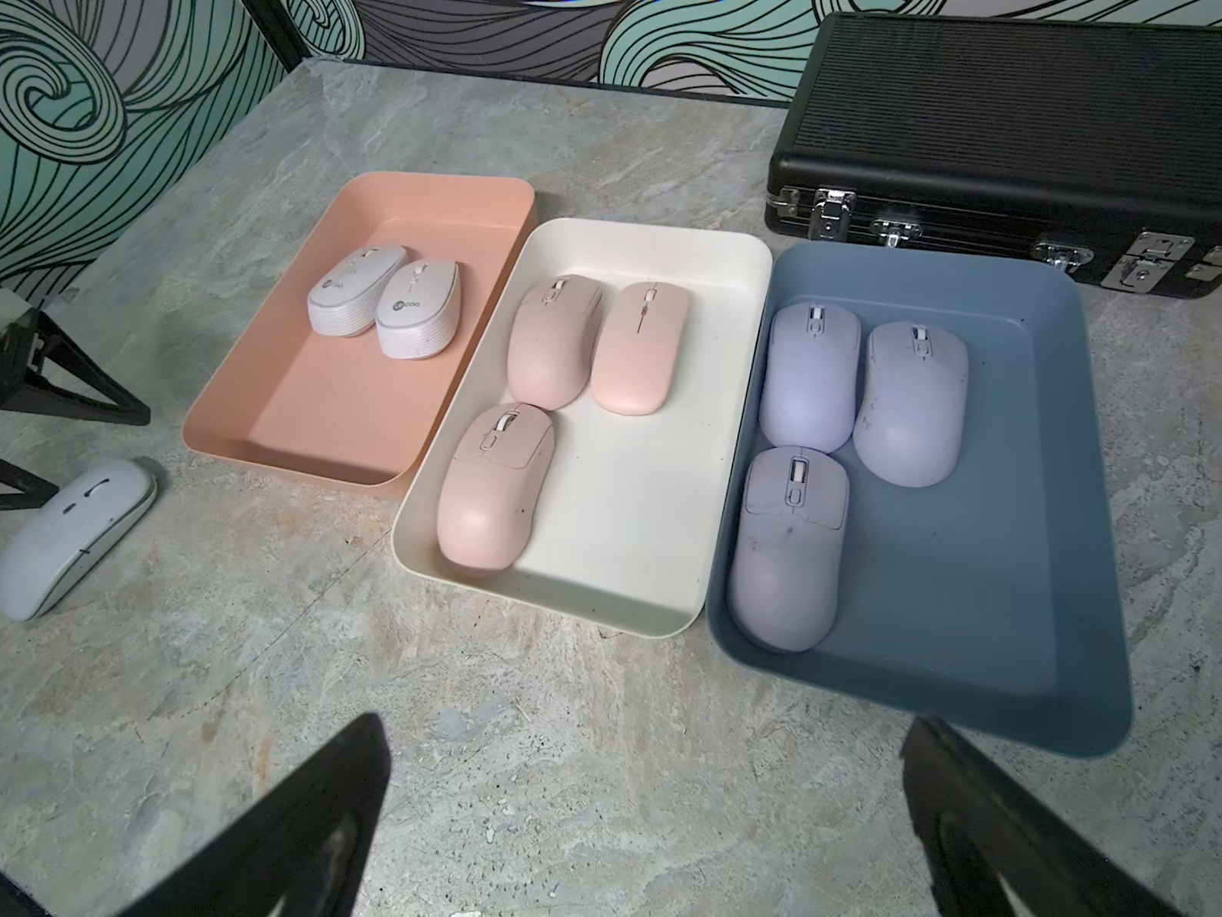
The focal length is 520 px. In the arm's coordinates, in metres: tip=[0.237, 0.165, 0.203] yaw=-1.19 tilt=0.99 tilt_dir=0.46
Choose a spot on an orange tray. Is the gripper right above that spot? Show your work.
Orange tray: pixel (337, 412)
Spot straight below the gripper: (684, 765)
Offset right in the picture: about -0.260 m
Offset up in the picture: about 0.222 m
Picture right, in the arm's axes = (cos(yaw), sin(yaw)) = (cos(-1.19), sin(-1.19)) = (0.372, -0.928)
Picture up, in the arm's axes = (-sin(yaw), cos(yaw)) = (0.928, 0.372)
Move = offset right * picture right + offset up * picture up = -0.260 * (0.372, -0.928) + 0.222 * (0.928, 0.372) = (0.109, 0.324) m
Target = tip + move = (0.237, 0.165) + (0.109, 0.324) = (0.346, 0.489) m
Distance to move = sqrt(0.109^2 + 0.324^2) = 0.342 m
Lined up (within 0.02 m)? 0.342 >= 0.02, so no
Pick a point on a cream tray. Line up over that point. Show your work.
Cream tray: pixel (607, 517)
Spot straight below the gripper: (684, 765)
Offset right in the picture: about -0.045 m
Offset up in the picture: about 0.131 m
Picture right, in the arm's axes = (cos(yaw), sin(yaw)) = (cos(-1.19), sin(-1.19)) = (0.372, -0.928)
Picture up, in the arm's axes = (-sin(yaw), cos(yaw)) = (0.928, 0.372)
Move = offset right * picture right + offset up * picture up = -0.045 * (0.372, -0.928) + 0.131 * (0.928, 0.372) = (0.105, 0.090) m
Target = tip + move = (0.237, 0.165) + (0.105, 0.090) = (0.342, 0.255) m
Distance to move = sqrt(0.105^2 + 0.090^2) = 0.138 m
Lined up before moving (within 0.02 m)? 0.138 >= 0.02, so no
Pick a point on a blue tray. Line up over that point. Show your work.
Blue tray: pixel (962, 596)
Spot straight below the gripper: (684, 765)
Offset right in the picture: about 0.157 m
Offset up in the picture: about 0.078 m
Picture right, in the arm's axes = (cos(yaw), sin(yaw)) = (cos(-1.19), sin(-1.19)) = (0.372, -0.928)
Picture up, in the arm's axes = (-sin(yaw), cos(yaw)) = (0.928, 0.372)
Move = offset right * picture right + offset up * picture up = 0.157 * (0.372, -0.928) + 0.078 * (0.928, 0.372) = (0.131, -0.117) m
Target = tip + move = (0.237, 0.165) + (0.131, -0.117) = (0.368, 0.048) m
Distance to move = sqrt(0.131^2 + (-0.117)^2) = 0.176 m
Lined up before moving (within 0.02 m)? 0.176 >= 0.02, so no
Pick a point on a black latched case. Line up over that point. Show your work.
Black latched case: pixel (1018, 143)
Spot straight below the gripper: (684, 765)
Offset right in the picture: about 0.248 m
Offset up in the picture: about 0.352 m
Picture right, in the arm's axes = (cos(yaw), sin(yaw)) = (cos(-1.19), sin(-1.19)) = (0.372, -0.928)
Picture up, in the arm's axes = (-sin(yaw), cos(yaw)) = (0.928, 0.372)
Move = offset right * picture right + offset up * picture up = 0.248 * (0.372, -0.928) + 0.352 * (0.928, 0.372) = (0.419, -0.099) m
Target = tip + move = (0.237, 0.165) + (0.419, -0.099) = (0.656, 0.066) m
Distance to move = sqrt(0.419^2 + (-0.099)^2) = 0.431 m
Lined up before moving (within 0.02 m)? 0.431 >= 0.02, so no
